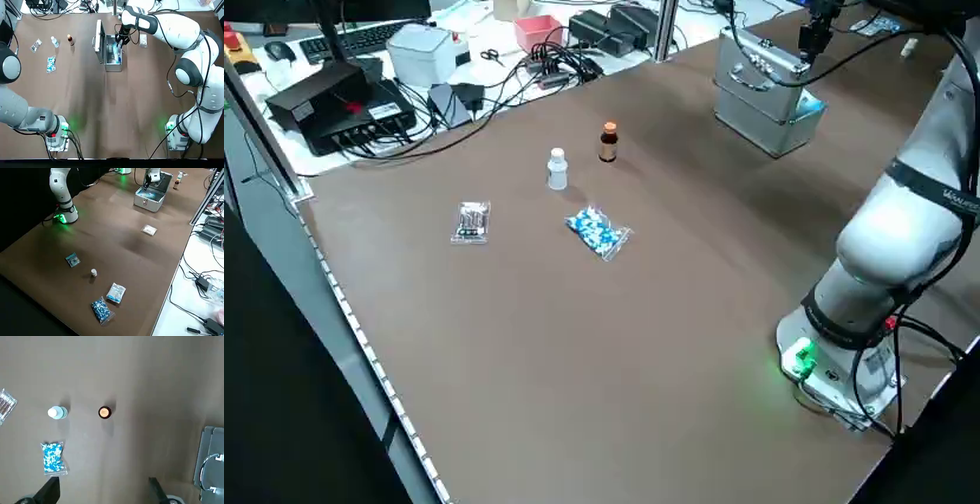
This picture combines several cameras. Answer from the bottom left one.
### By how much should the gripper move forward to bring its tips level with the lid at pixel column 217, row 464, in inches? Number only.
10.6

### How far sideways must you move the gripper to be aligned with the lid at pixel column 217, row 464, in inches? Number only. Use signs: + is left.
-11.9

